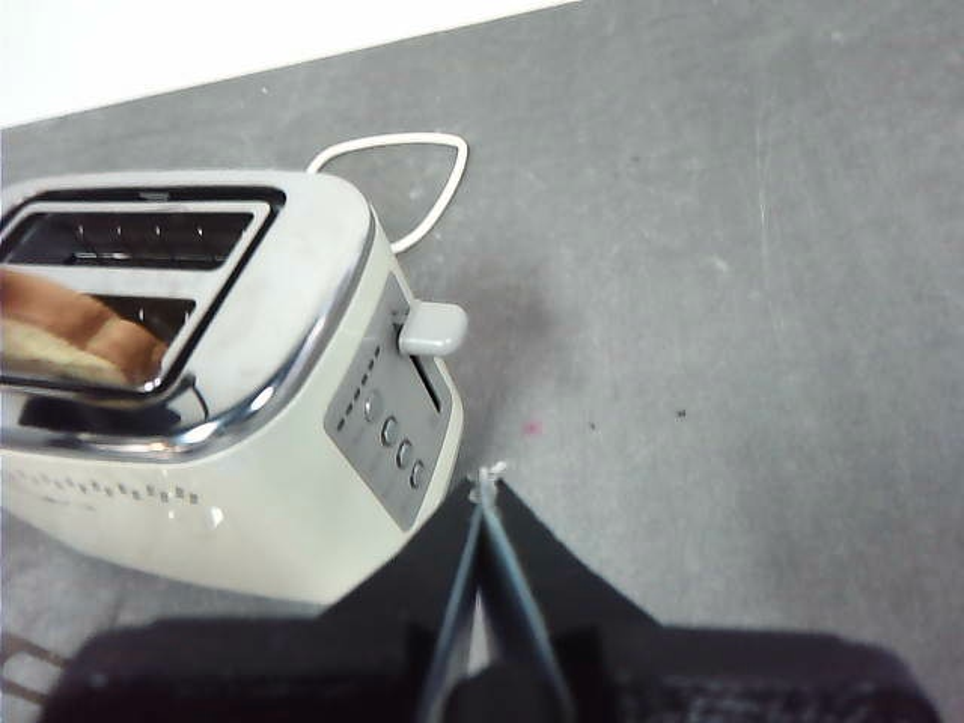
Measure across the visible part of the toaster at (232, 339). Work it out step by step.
Physical span: about 21.0 cm
Endpoints: (232, 172), (232, 589)
Apparent span = 589 - 172 = 417 px
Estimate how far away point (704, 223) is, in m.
0.48
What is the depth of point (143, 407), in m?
0.24
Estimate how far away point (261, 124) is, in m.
0.70
